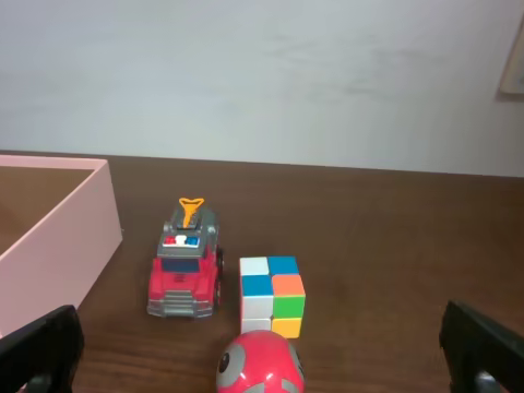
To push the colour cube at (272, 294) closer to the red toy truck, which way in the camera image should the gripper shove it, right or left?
left
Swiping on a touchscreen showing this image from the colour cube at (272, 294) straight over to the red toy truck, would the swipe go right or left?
left
